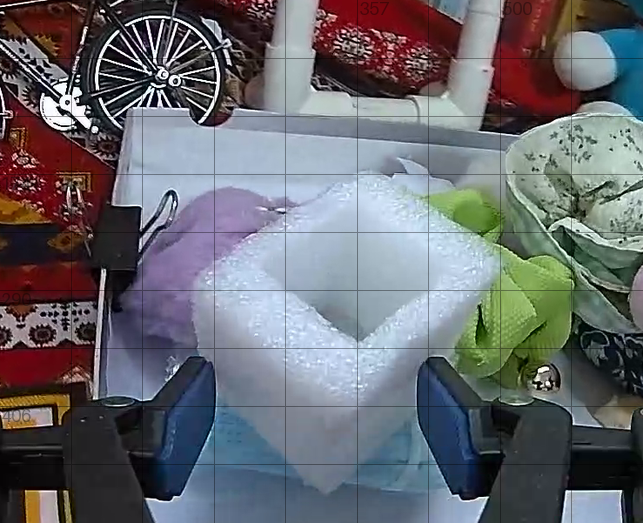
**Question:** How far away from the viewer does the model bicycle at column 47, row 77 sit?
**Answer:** 28.4 cm

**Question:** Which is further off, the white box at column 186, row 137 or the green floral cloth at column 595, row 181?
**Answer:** the white box

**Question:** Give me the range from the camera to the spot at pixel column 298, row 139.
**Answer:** 29.6 cm

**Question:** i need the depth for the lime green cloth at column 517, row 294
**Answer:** 19.2 cm

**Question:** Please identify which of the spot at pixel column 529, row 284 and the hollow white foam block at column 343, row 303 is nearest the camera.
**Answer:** the hollow white foam block at column 343, row 303

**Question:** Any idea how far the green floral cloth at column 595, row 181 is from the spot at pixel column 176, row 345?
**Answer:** 14.8 cm

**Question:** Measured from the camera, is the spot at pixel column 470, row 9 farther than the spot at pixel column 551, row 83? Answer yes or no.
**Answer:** no

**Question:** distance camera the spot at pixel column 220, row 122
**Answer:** 30.7 cm

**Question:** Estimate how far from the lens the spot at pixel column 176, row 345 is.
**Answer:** 19.6 cm

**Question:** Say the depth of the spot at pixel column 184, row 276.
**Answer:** 19.2 cm

